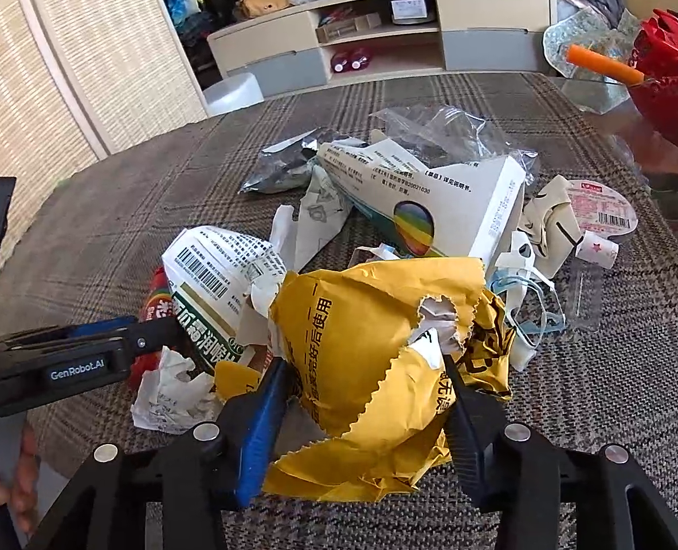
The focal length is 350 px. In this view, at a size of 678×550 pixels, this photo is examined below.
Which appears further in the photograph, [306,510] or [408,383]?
[306,510]

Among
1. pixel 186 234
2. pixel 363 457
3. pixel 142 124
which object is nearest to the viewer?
pixel 363 457

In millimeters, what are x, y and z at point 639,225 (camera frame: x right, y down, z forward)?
(217, -37, 185)

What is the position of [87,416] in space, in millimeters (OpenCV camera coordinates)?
(-189, 104, 198)

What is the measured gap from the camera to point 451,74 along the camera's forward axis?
0.413m

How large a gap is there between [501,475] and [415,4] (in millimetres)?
1516

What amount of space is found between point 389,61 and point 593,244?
1.574 metres

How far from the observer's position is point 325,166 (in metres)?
0.231

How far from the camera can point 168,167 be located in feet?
1.407

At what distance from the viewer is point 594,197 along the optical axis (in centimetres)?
19.3

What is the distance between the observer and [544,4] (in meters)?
0.878

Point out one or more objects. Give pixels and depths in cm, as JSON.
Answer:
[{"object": "round foil lid", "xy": [603, 206], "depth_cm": 18.3}, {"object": "crumpled yellow paper bag", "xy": [382, 338], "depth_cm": 9.6}, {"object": "long white box", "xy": [416, 189], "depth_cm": 16.6}, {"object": "white paper wad", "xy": [170, 395], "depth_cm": 16.3}]

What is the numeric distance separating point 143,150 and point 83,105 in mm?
383

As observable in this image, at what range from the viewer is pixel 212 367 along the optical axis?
0.621 ft

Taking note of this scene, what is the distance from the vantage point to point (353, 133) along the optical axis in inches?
13.73

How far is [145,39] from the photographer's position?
783mm

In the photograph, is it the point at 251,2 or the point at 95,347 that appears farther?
the point at 251,2

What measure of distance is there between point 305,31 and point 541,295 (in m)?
1.482
